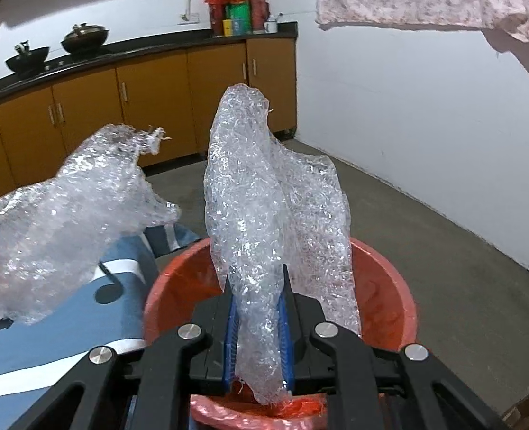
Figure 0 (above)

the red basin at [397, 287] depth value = 1 foot
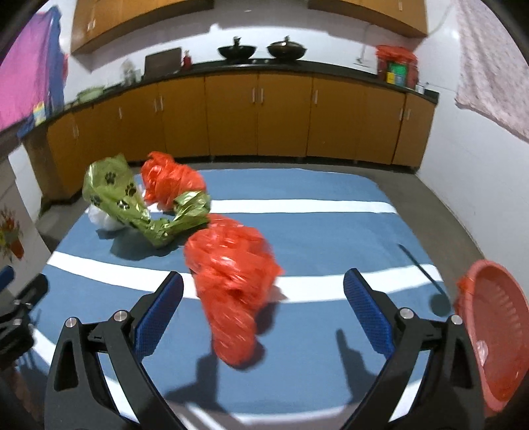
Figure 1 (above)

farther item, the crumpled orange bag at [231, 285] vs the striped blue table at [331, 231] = The striped blue table
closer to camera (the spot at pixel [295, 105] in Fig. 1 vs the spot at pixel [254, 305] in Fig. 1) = The spot at pixel [254, 305] in Fig. 1
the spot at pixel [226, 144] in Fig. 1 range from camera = 5 feet
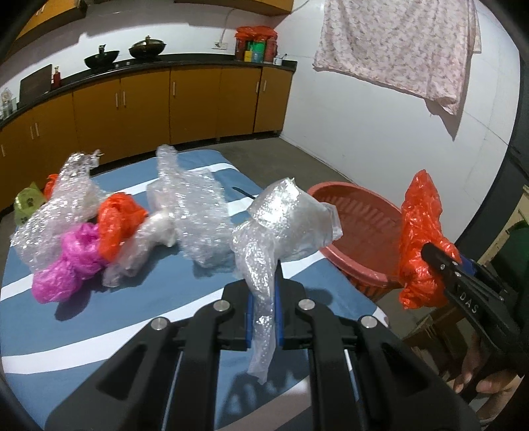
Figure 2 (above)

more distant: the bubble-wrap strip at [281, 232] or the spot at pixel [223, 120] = The spot at pixel [223, 120]
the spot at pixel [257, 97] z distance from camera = 5 feet
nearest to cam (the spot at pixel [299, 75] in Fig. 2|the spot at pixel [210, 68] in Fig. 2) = The spot at pixel [210, 68] in Fig. 2
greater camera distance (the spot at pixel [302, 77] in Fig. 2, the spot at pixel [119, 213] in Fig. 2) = The spot at pixel [302, 77] in Fig. 2
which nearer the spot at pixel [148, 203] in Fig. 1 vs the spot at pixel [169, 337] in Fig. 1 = The spot at pixel [169, 337] in Fig. 1
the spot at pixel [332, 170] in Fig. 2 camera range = 5 feet
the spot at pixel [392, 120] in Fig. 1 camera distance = 4 feet
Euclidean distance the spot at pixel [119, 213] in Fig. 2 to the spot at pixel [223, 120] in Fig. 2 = 5 feet
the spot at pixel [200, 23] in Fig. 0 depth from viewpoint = 6 feet
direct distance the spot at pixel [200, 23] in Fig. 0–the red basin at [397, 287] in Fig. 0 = 7 feet
